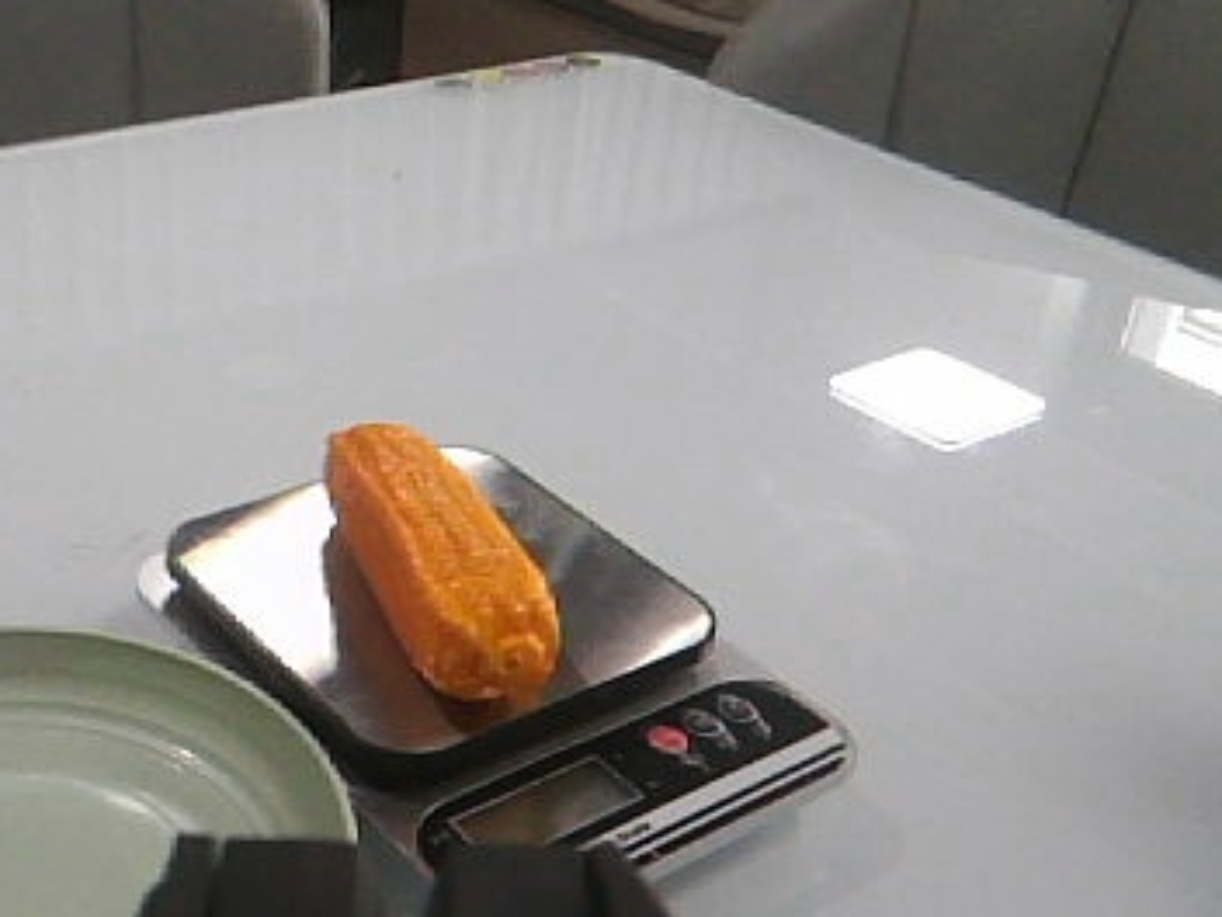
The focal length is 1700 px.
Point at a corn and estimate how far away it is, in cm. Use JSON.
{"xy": [463, 595], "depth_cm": 47.4}
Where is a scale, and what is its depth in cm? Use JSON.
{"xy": [657, 741], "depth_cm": 50.4}
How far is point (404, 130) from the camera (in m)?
1.02
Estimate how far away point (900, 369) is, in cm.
78.5
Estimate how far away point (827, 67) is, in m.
1.12
